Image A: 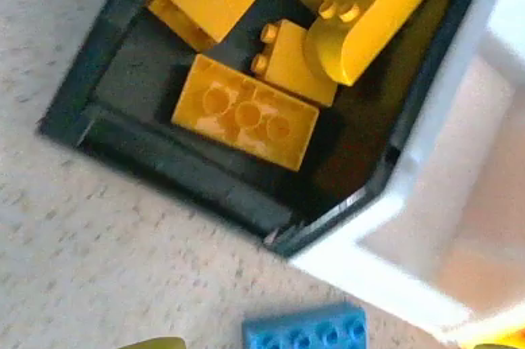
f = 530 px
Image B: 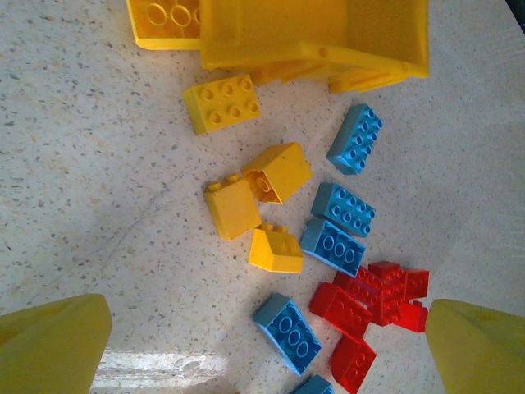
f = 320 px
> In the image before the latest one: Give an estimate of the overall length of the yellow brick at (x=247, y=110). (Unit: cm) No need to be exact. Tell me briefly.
around 6 centimeters
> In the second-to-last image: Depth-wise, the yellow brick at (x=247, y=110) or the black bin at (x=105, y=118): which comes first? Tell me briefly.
It looks like the black bin is nearer.
